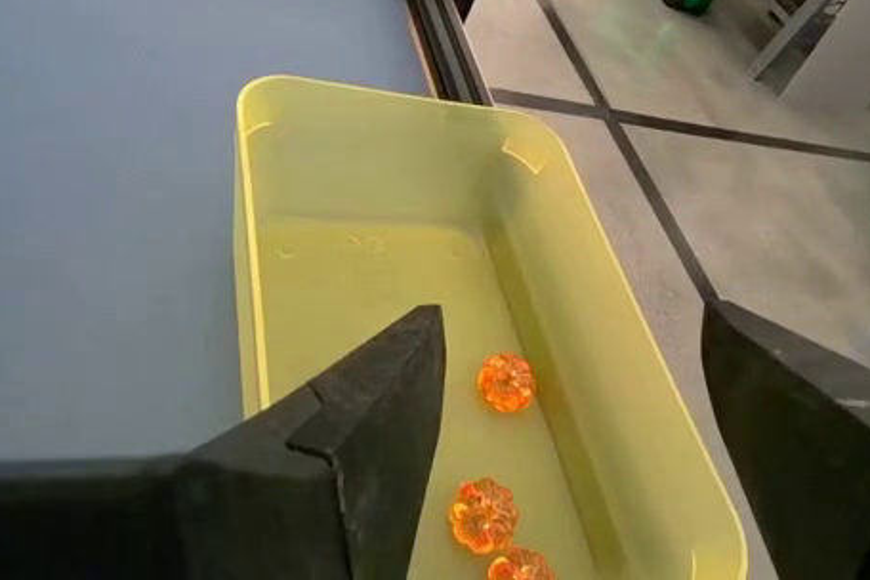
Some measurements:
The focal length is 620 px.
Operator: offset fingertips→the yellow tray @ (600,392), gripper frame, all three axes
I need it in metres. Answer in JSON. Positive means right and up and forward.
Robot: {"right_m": 0.022, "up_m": -0.080, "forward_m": 0.099}
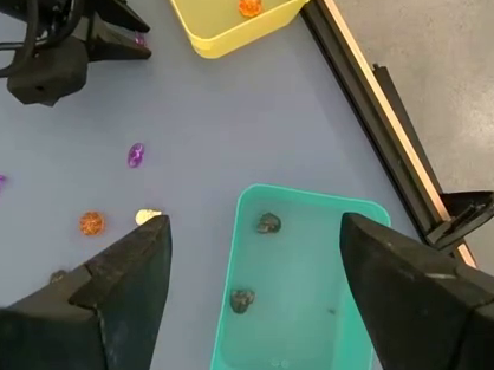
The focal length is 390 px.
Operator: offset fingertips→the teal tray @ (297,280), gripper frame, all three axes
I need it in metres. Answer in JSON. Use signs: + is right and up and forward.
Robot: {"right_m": 0.066, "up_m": -0.173, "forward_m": 0.217}
